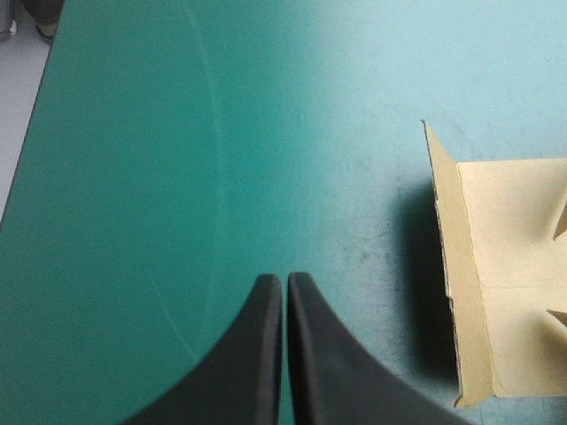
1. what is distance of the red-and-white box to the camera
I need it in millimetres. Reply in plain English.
I don't see the red-and-white box anywhere in the frame.
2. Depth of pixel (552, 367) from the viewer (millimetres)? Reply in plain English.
Roughly 312 mm from the viewpoint.
